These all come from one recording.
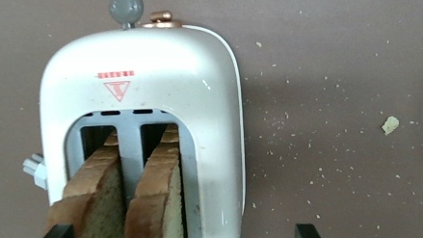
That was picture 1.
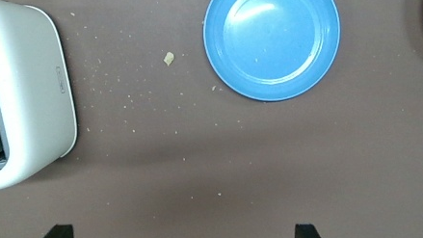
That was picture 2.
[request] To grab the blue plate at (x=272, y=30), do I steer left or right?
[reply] right
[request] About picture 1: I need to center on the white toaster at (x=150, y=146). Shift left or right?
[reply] left
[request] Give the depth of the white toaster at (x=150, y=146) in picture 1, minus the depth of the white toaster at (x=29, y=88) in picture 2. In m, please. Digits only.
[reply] -0.170
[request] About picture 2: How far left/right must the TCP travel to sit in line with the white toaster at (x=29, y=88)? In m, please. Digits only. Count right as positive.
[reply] -0.199
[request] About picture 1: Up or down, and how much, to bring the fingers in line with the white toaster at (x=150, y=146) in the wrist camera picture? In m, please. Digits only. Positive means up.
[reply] 0.015
